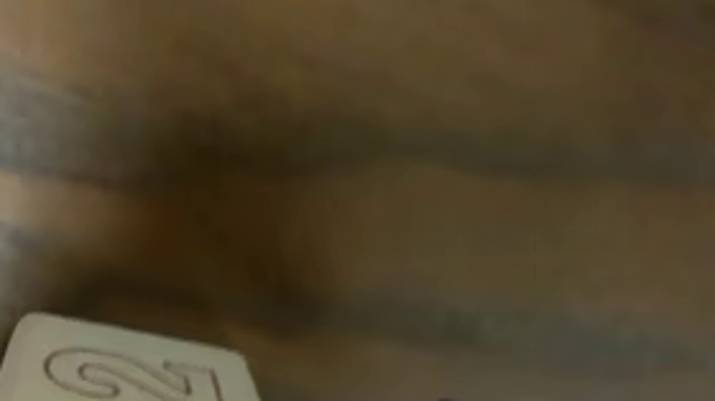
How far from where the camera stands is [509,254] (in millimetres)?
114

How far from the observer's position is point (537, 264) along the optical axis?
0.115 meters

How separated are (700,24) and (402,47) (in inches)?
1.51

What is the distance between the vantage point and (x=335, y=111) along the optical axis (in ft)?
0.339

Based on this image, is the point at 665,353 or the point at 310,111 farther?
the point at 665,353

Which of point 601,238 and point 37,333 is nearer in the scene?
point 37,333

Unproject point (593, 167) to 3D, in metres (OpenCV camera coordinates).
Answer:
(0.029, -0.004, 0.114)

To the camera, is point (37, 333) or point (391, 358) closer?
point (37, 333)

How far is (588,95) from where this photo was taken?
112mm

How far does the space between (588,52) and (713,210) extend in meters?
0.028

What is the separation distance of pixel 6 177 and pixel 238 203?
29mm

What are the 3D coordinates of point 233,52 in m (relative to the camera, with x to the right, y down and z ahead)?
(-0.015, -0.018, 0.098)

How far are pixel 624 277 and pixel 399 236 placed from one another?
0.102 feet

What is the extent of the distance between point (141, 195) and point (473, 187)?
42mm

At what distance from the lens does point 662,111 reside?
0.115 metres

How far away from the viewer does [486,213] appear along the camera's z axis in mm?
112

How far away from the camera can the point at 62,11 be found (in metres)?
0.092

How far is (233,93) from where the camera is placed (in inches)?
3.92

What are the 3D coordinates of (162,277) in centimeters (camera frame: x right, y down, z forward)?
(-2.5, 1.0, 10.2)

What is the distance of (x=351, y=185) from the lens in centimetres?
10.6
